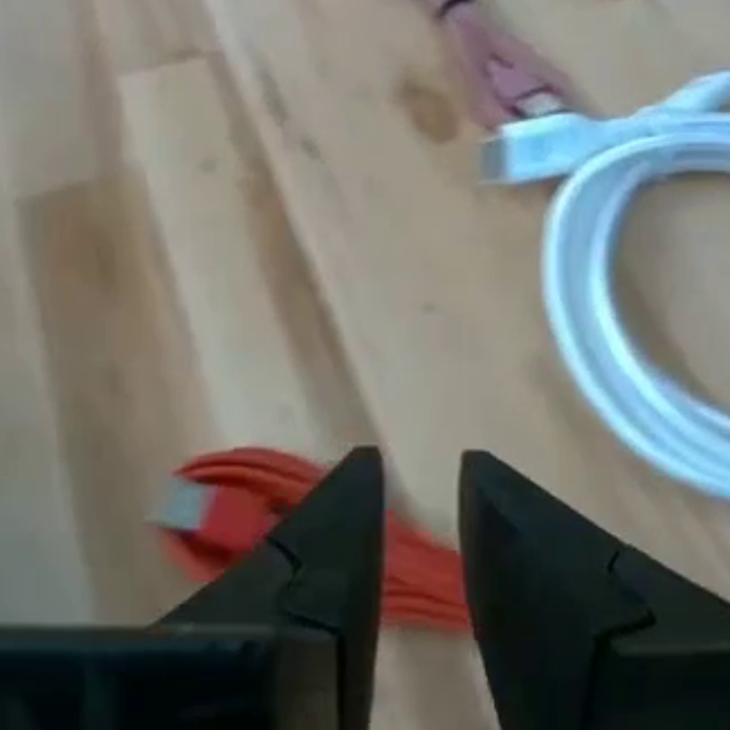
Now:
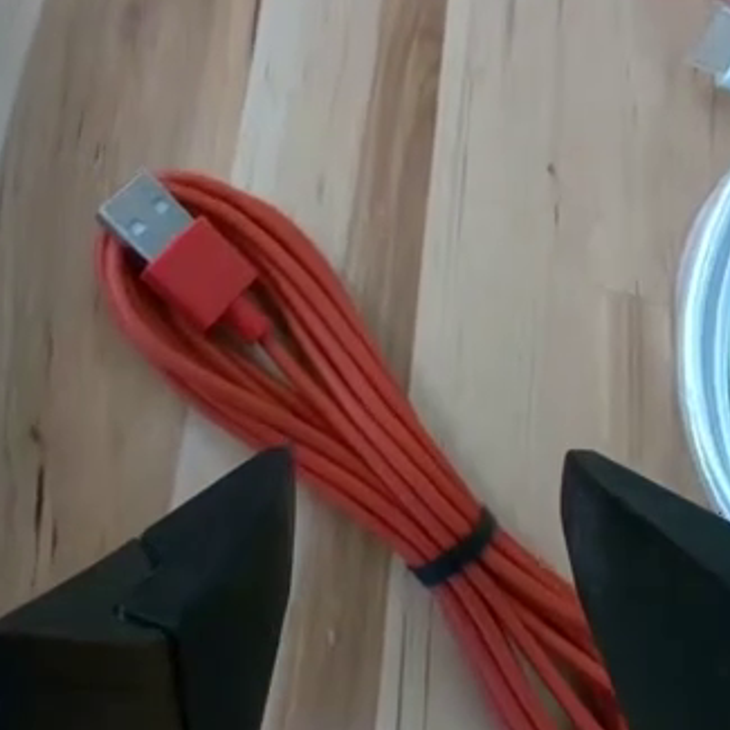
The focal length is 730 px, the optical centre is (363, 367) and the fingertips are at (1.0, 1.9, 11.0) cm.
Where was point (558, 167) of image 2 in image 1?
[434, 303]
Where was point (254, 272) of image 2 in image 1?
[267, 499]
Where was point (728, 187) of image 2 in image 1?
[549, 252]
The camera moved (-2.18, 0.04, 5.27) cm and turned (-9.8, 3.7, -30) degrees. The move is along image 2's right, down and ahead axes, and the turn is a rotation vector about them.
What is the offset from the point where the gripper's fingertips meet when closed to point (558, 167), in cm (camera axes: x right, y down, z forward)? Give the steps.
Same point in image 1: (434, 303)
Lens distortion: small
Without the rotation = (434, 303) rotated by (9.8, -3.7, 30) degrees = (445, 214)
Disparity in x = 445 − 558 = -113 px
Pixels from centre = 445 − 363 = 82 px
Depth = (focal length × move right − pixels from centre × move ahead) / disparity = (730 × (-2.18) − 82 × 5.27) / (-113) = (-1591.4 − 432.14) / (-113) = -2023.54 / (-113) = 17.9 cm
Right of the camera = (x − centre x) × depth / focal length = (558 − 363) × 17.9 / 730 = 4.8 cm
Down from the camera = (y − centre y) × depth / focal length = (167 − 367) × 17.9 / 730 = -4.9 cm
From the fingertips = (right, down, depth) − fingertips = (4.8, -4.9, 17.9) − (1.0, 1.9, 11.0) = (3.8, -6.8, 6.9) cm
Would the fingertips close on that exact spot? no
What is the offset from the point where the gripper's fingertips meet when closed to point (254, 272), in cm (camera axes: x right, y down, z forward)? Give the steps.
Same point in image 1: (267, 499)
Lens distortion: small
Without the rotation = (267, 499) rotated by (9.8, -3.7, 30) degrees = (200, 301)
Disparity in x = 200 − 254 = -54 px
Pixels from centre = 200 − 363 = -163 px
Depth = (focal length × move right − pixels from centre × move ahead) / disparity = (730 × (-2.18) − (-163) × 5.27) / (-54) = (-1591.4 − (-859.01)) / (-54) = -732.39 / (-54) = 13.6 cm
Right of the camera = (x − centre x) × depth / focal length = (254 − 363) × 13.6 / 730 = -2.0 cm
Down from the camera = (y − centre y) × depth / focal length = (272 − 367) × 13.6 / 730 = -1.8 cm
From the fingertips = (right, down, depth) − fingertips = (-2.0, -1.8, 13.6) − (1.0, 1.9, 11.0) = (-3.0, -3.7, 2.6) cm
Would the fingertips close on that exact spot? no
